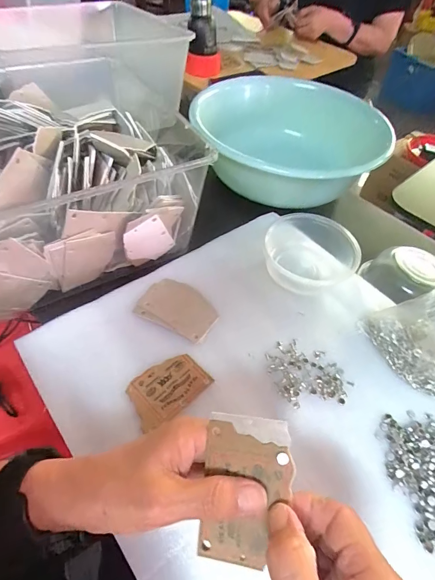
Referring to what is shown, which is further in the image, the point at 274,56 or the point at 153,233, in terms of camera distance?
the point at 274,56

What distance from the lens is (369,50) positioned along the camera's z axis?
1267 millimetres

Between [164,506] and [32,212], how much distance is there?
0.296 metres

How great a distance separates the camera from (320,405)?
328mm

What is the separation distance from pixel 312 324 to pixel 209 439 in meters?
0.205

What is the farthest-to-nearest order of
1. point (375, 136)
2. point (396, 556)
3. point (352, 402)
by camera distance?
1. point (375, 136)
2. point (352, 402)
3. point (396, 556)

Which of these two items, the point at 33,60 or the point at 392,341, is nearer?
the point at 392,341

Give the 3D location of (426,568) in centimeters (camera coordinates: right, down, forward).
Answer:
(15.7, 20.9, 25.6)

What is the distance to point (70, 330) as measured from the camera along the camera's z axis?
36.1 centimetres

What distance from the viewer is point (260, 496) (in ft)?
0.672

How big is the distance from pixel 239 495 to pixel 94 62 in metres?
0.566

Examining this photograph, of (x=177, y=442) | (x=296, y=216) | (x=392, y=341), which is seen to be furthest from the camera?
(x=296, y=216)

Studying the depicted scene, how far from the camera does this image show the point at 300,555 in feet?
0.569

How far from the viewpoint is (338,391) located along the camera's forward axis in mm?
338

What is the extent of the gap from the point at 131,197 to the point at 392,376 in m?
0.344

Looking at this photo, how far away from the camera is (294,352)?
36.0 cm

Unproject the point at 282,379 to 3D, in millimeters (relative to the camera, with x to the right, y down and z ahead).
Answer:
(65, 89, 340)

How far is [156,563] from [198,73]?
1.054 metres

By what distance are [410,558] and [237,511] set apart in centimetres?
16.2

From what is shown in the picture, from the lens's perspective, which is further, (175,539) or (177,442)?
(175,539)

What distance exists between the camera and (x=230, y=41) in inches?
40.80

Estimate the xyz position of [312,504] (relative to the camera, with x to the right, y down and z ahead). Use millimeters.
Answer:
(58, 131, 208)

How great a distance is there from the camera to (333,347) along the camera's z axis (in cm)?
36.8
